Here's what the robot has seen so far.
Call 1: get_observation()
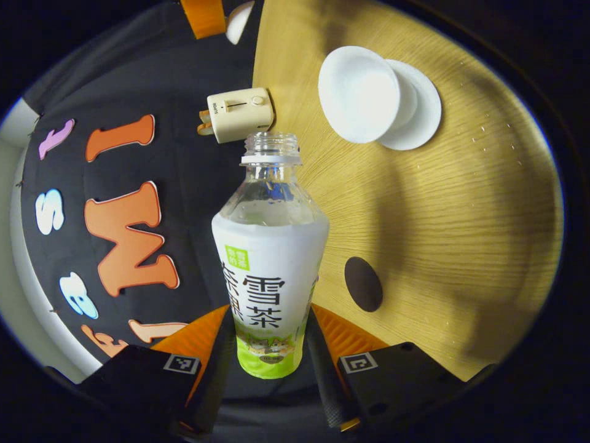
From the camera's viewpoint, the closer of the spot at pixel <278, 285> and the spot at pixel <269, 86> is the spot at pixel <278, 285>.
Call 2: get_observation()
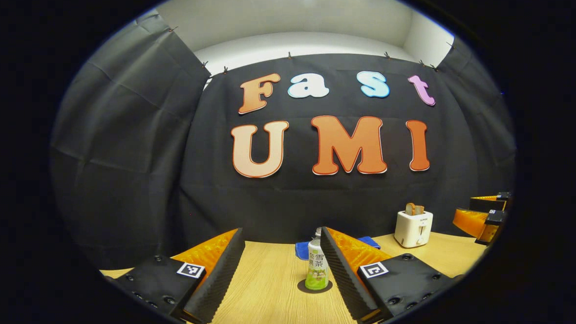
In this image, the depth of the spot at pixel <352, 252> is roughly 9 centimetres.
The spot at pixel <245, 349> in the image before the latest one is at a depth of 11 centimetres.
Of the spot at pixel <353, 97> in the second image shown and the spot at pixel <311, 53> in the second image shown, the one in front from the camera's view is the spot at pixel <353, 97> in the second image shown.
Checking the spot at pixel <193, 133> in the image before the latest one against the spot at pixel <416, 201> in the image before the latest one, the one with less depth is the spot at pixel <416, 201> in the image before the latest one.
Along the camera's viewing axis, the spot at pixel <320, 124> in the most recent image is 70 centimetres out.
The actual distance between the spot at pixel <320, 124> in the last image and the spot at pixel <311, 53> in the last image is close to 93 centimetres.
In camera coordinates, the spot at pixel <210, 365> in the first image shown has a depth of 6 centimetres.
